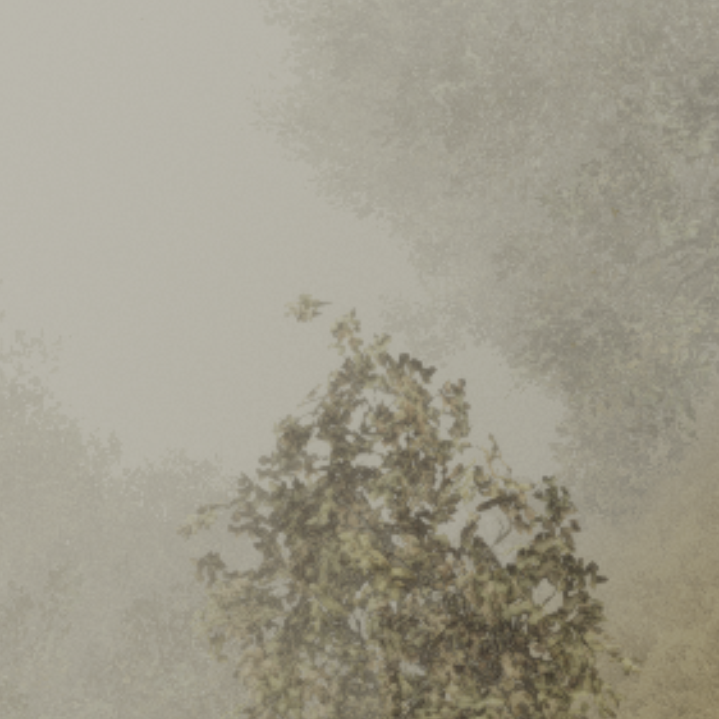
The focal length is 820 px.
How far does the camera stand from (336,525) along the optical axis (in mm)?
8614

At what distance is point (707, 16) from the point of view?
59.4 feet

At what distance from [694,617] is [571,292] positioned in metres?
8.80

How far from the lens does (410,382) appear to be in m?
8.01

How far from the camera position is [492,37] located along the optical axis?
55.0ft

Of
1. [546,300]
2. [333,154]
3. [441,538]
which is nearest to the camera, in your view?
[441,538]

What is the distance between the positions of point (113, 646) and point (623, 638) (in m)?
11.8

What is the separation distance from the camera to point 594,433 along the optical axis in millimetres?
24628

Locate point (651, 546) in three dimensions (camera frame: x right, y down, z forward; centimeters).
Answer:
(637, 387, 1899)

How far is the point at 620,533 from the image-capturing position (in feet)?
78.8

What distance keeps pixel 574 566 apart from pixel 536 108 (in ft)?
48.0

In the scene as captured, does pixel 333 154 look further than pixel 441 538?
Yes

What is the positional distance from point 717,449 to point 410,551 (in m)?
15.1

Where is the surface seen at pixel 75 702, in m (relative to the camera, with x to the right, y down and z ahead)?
(-6.27, 7.27, 19.58)

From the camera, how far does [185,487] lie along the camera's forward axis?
25.3 metres

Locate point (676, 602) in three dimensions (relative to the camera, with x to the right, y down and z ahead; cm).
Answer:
(464, 340, 1286)

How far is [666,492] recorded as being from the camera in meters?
21.6

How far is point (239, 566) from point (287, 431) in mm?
20485

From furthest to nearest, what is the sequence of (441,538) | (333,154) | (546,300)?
1. (333,154)
2. (546,300)
3. (441,538)

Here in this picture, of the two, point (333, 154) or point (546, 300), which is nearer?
point (546, 300)

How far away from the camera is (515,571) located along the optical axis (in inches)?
306

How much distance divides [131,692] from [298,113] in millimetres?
14994
